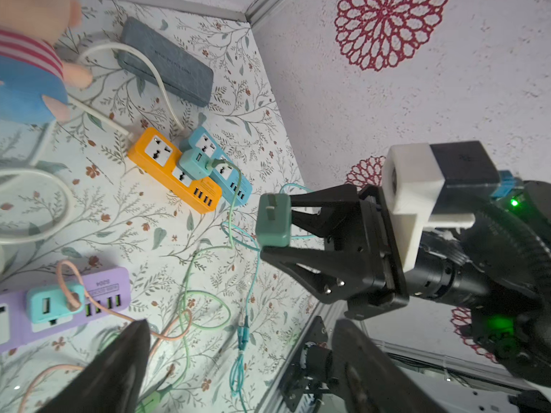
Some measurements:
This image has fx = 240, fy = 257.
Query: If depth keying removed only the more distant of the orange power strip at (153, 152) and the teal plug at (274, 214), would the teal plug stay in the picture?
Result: yes
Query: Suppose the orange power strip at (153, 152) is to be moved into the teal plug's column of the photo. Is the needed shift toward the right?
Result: yes
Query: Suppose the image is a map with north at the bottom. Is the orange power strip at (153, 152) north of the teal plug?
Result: no
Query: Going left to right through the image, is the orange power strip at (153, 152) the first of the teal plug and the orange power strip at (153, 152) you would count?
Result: yes
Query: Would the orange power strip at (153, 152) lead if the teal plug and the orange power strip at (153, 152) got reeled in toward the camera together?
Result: no
